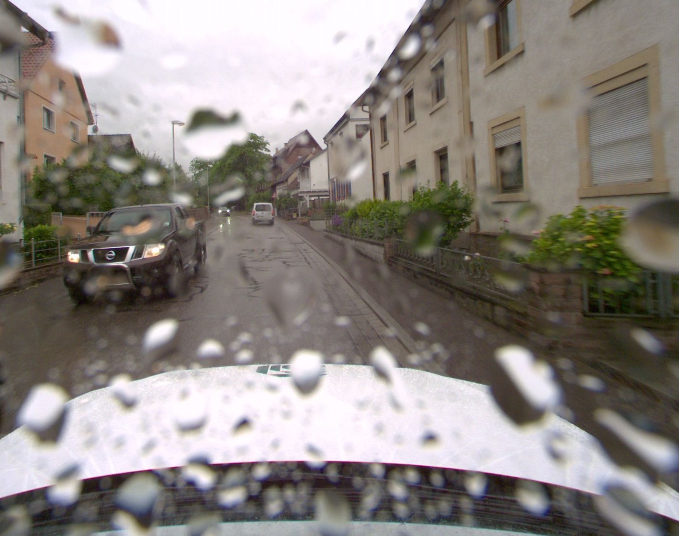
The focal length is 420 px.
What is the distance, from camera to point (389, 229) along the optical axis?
11631 millimetres

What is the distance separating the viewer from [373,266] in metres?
10.2

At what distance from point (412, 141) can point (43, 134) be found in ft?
69.7

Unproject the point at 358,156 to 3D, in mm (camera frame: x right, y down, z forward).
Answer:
(1133, -6969, 26480)

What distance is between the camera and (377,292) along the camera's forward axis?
7390mm

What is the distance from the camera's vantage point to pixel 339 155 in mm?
29603

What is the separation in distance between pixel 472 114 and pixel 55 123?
2504cm

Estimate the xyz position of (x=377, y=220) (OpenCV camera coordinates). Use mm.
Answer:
(1035, -1352, 12186)

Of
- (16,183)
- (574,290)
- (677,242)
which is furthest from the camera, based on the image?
(16,183)

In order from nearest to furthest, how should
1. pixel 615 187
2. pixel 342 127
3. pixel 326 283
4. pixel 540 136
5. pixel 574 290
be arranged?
pixel 574 290 → pixel 615 187 → pixel 540 136 → pixel 326 283 → pixel 342 127

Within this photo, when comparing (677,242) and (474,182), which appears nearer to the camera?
(677,242)

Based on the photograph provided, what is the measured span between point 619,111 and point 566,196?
4.97 feet

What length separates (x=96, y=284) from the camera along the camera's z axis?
253 inches

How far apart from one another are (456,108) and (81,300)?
933 centimetres

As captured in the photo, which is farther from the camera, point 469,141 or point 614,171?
point 469,141

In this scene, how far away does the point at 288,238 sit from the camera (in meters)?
19.7

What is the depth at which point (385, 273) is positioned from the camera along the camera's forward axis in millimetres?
9244

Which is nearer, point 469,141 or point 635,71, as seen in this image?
point 635,71

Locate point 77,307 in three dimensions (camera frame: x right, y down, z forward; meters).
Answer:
(-4.10, 0.63, 6.31)

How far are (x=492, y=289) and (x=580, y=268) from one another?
1328mm

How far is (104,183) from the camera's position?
54.8 ft

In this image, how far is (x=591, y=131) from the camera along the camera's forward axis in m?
6.27

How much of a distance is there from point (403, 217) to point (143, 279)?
535 centimetres
